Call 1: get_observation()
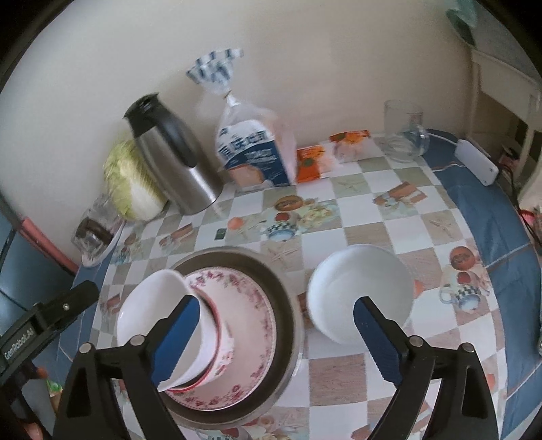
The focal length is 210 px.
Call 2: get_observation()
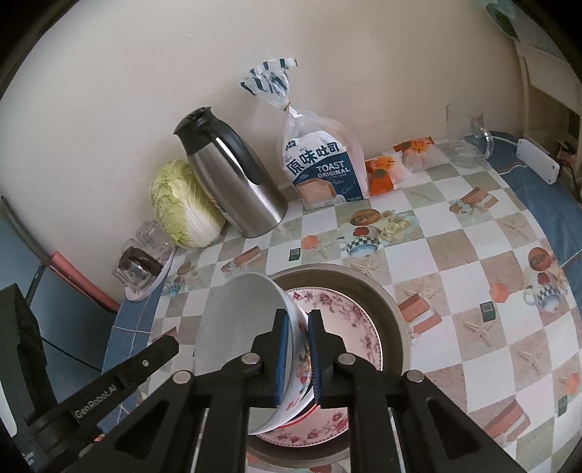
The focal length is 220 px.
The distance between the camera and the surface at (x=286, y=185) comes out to 53.0 centimetres.
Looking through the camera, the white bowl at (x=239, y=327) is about 17.1 centimetres away.
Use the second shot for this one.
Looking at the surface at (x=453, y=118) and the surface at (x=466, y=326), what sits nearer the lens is the surface at (x=466, y=326).
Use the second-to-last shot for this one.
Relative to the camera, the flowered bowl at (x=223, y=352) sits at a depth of 16.7 centimetres.
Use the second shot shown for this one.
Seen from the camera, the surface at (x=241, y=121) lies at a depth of 41.8 centimetres.
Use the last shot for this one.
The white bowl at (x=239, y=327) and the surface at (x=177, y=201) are 33.7 centimetres apart.
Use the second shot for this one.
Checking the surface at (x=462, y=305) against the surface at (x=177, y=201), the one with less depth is the surface at (x=462, y=305).
